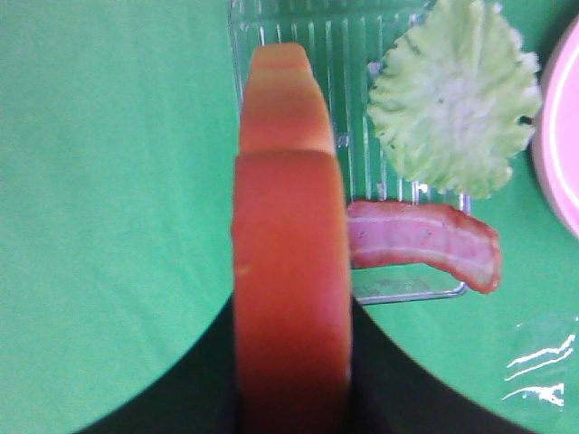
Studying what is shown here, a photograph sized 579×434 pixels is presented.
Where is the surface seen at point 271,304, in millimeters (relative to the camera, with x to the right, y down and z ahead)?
(-2, 16, 66)

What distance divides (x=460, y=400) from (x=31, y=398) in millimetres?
360

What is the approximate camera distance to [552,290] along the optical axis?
0.336 m

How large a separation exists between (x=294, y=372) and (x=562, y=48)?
29.0 centimetres

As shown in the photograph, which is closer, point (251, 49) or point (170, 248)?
point (251, 49)

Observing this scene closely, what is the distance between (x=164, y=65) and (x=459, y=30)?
18.0 cm

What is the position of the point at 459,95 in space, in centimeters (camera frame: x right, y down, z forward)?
(9.9, -5.9, 26.0)

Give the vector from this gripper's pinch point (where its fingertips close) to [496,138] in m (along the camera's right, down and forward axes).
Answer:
(0.112, -0.063, 0.122)

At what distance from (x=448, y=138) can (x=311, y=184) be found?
0.224 metres

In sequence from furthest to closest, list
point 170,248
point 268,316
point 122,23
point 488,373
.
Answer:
point 488,373 → point 170,248 → point 122,23 → point 268,316

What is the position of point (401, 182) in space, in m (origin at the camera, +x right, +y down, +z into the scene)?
(0.080, -0.011, 0.314)

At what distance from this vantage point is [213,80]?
0.294 m

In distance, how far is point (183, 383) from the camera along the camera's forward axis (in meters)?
0.073

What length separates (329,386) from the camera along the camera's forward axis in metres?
0.069

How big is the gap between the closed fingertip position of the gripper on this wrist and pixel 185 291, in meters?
0.217

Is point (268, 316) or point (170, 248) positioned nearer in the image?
point (268, 316)

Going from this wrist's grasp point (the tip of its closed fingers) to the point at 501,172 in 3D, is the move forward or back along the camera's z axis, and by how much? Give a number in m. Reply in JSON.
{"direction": "forward", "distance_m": 0.120}

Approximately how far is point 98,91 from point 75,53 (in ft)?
0.086

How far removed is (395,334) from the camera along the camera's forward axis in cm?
33.7

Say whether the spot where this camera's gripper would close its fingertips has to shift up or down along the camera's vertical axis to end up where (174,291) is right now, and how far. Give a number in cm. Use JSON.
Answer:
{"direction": "down", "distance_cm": 3.6}

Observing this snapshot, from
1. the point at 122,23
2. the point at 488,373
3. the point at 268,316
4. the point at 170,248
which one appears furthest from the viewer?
the point at 488,373

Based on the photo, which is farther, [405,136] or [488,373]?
[488,373]

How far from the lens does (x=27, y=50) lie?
0.933 feet

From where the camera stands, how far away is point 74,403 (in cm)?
33.4

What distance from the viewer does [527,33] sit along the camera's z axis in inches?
11.68

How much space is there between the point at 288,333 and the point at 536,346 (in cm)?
34.9

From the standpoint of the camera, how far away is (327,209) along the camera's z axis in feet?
0.223
